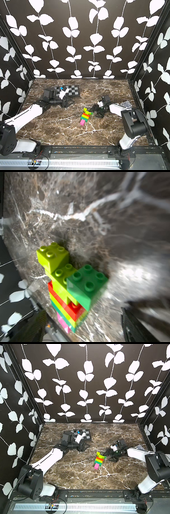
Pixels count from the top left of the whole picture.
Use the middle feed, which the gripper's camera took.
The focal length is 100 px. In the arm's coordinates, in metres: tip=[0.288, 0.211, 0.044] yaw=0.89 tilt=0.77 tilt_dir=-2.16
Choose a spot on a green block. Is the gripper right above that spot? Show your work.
Green block: at (73, 284)
Where the gripper would land: (102, 293)
Offset right in the picture ~ -0.015 m
Offset up in the picture ~ 0.026 m
Picture right, in the arm's axes = (cos(yaw), sin(yaw)) = (cos(0.89), sin(0.89)) = (0.629, 0.777)
Picture up, in the arm's axes = (-sin(yaw), cos(yaw)) = (-0.777, 0.629)
Move = offset right * picture right + offset up * picture up = -0.015 * (0.629, 0.777) + 0.026 * (-0.777, 0.629) = (-0.030, 0.005) m
New position = tip + move = (0.288, 0.211) + (-0.030, 0.005) = (0.258, 0.216) m
Distance to move = sqrt((-0.030)**2 + 0.005**2) = 0.030 m
Lined up (within 0.02 m)? 0.030 >= 0.02, so no
